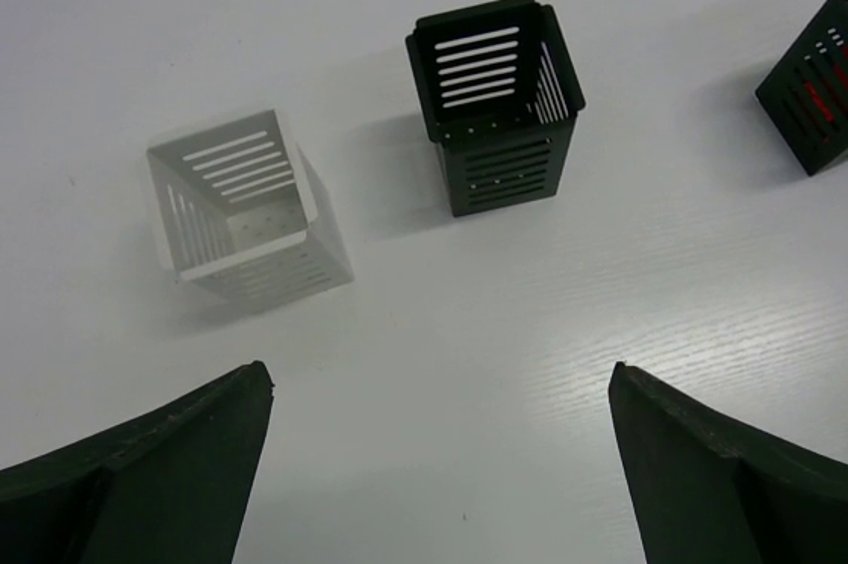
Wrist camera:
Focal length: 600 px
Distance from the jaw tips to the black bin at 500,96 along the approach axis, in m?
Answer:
Looks like 0.295 m.
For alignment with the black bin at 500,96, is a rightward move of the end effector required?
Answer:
Yes.
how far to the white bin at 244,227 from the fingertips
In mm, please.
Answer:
It measures 315 mm.
